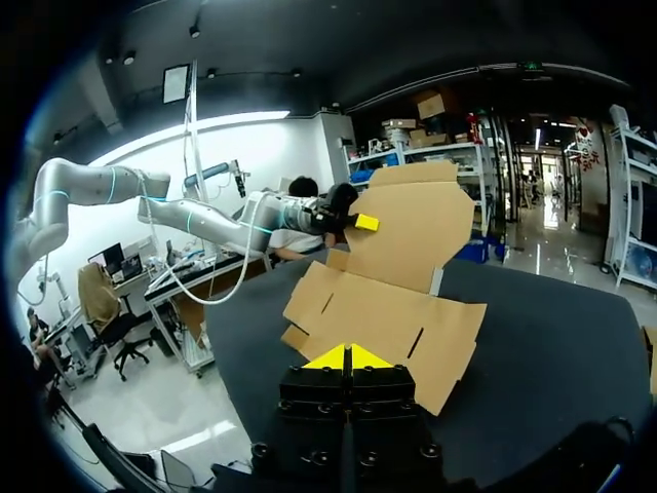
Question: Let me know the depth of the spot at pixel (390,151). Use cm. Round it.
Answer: approximately 280 centimetres

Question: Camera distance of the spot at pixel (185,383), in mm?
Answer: approximately 1123 millimetres

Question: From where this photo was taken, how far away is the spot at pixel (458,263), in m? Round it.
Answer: approximately 0.60 metres

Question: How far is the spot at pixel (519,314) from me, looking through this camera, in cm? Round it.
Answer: approximately 32 centimetres

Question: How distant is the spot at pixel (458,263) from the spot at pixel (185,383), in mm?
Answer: approximately 1893 millimetres

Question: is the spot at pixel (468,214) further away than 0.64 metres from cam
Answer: no

